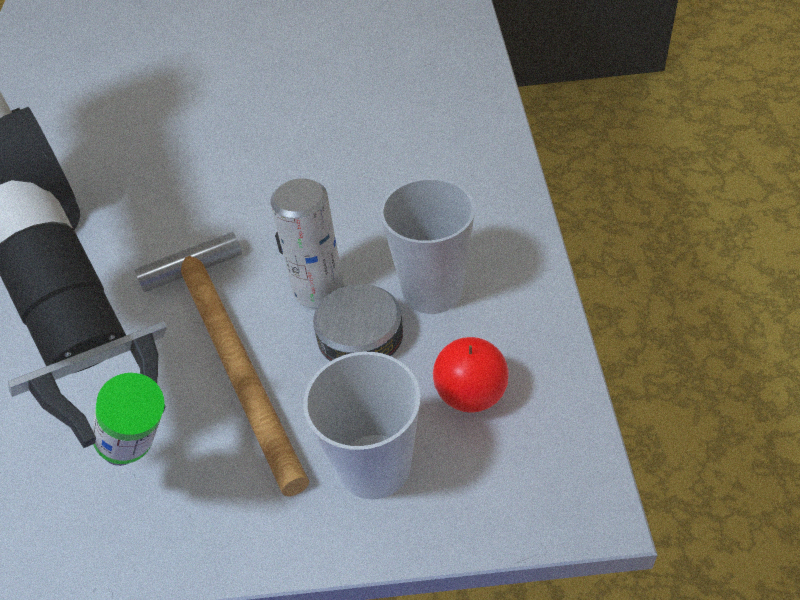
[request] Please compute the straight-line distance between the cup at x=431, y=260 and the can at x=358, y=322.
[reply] 9.3 cm
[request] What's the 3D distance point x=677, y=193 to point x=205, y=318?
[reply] 151.5 cm
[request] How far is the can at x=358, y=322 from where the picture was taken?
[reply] 79.5 cm
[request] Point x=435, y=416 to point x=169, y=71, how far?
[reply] 67.7 cm
